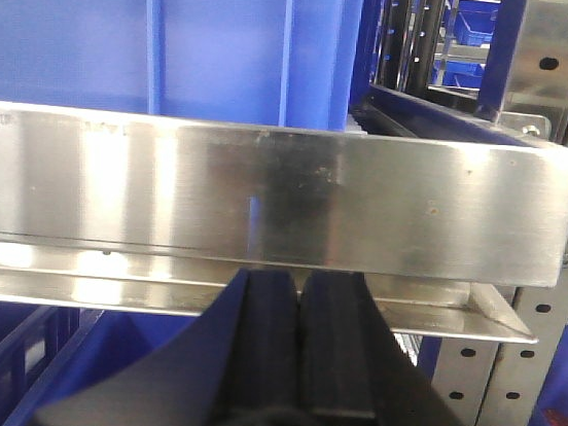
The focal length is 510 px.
Depth reading at point (95, 323)? A rough figure will do. Write numbers in words.
eighty-four centimetres

the depth at point (15, 96)? A rough figure will do. Write numbers in words.
twenty-seven centimetres

Looking at this photo, what's the depth of the shelf at (280, 198)? A rough figure will do. Write numbers in words.
twenty-four centimetres

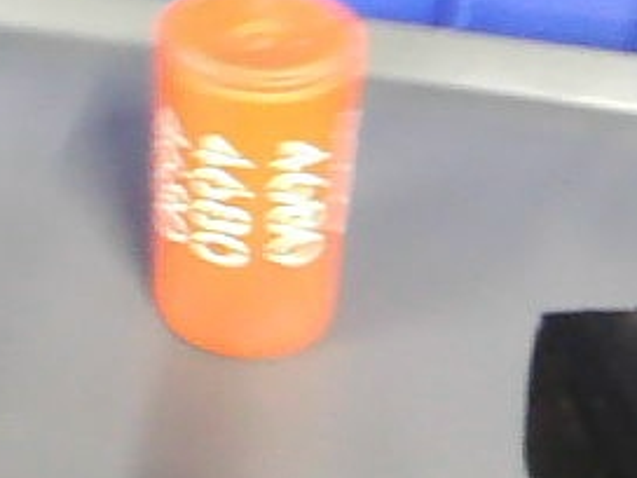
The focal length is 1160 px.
Depth reading at the orange capacitor at (258, 169)? A rough figure will do. Write numbers in words.
twenty-five centimetres

the depth at point (448, 244)? A rough figure will do. Write numbers in words.
thirty-three centimetres

Looking at this photo, what's the depth of point (619, 439)? A rough figure will do. Write numbers in words.
nine centimetres

